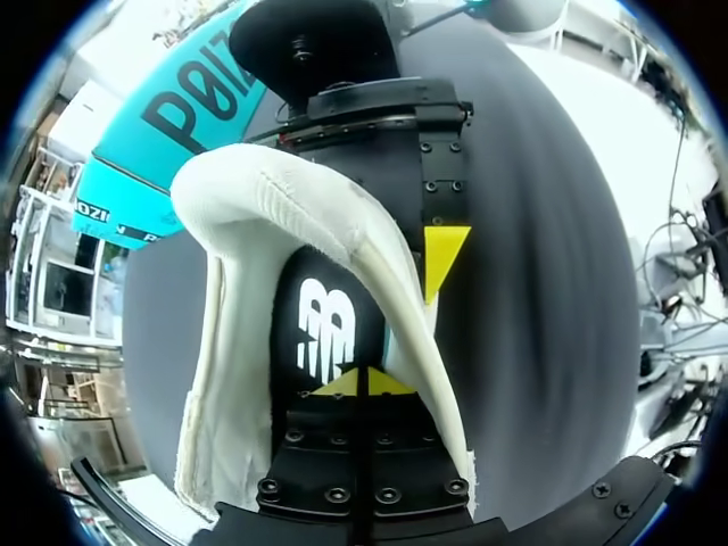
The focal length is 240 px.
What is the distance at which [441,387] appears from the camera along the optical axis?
2.66 inches

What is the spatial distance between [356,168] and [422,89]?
90mm

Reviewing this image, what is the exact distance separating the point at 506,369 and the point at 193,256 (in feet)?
0.964

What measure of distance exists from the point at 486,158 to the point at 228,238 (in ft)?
0.546

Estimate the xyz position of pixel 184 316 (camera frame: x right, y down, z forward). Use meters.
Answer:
(-0.192, 0.040, 0.201)

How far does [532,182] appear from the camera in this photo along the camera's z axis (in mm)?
128

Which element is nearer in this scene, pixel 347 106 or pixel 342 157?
pixel 347 106

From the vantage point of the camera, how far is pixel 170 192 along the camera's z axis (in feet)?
0.496

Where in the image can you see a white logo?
[324, 330]

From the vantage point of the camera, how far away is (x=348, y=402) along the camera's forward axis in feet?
0.273

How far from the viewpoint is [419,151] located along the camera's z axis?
0.155m

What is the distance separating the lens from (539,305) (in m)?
0.115

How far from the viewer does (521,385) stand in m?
0.109

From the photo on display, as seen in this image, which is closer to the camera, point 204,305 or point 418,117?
point 418,117

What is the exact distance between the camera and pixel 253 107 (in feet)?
0.756

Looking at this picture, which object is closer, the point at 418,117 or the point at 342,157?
the point at 418,117

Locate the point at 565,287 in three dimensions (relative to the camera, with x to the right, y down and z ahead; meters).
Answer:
(0.125, 0.005, 0.111)

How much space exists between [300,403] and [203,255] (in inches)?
8.02
